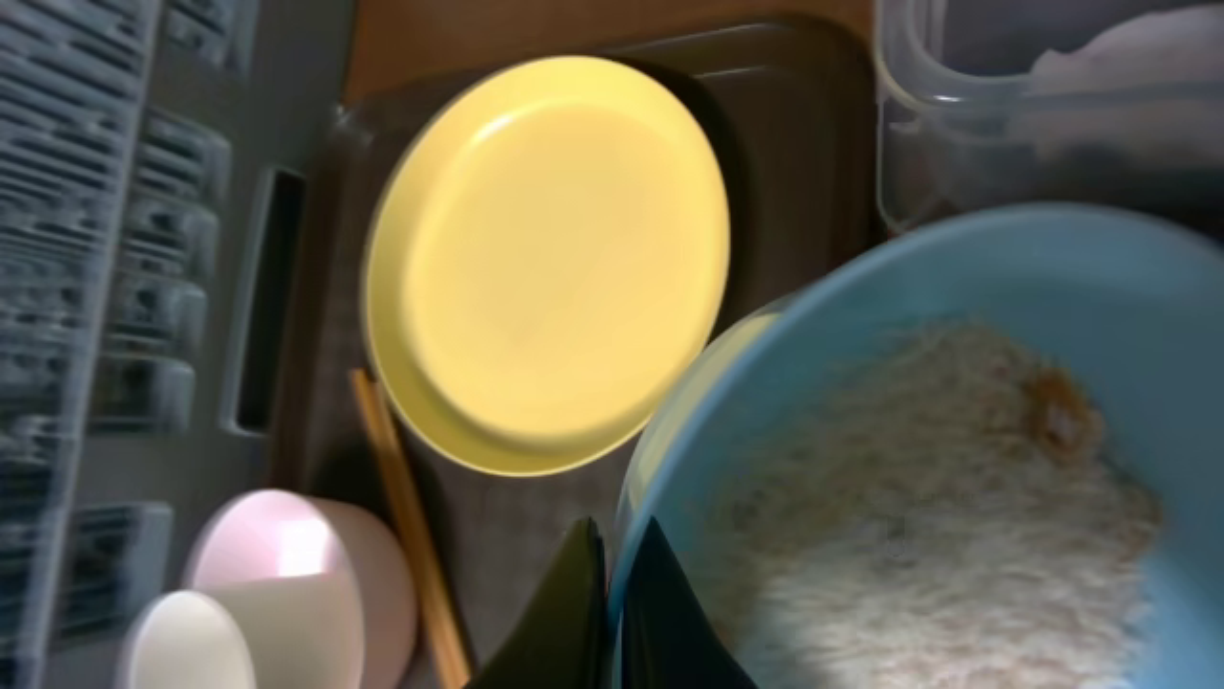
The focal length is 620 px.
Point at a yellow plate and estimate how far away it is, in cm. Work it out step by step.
Position in the image: (546, 259)
Edges: (417, 429), (672, 97)
Apparent size = √((672 - 417)² + (429 - 97)²) = 419 px
Real size ≈ 18.6 cm
Depth = focal length × real size / apparent size = 620 × 18.6 / 419 = 27.5 cm
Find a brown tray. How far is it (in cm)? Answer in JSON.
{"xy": [771, 77], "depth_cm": 25.0}
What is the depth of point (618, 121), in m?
0.274
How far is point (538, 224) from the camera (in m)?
0.287
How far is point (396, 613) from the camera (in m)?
0.271
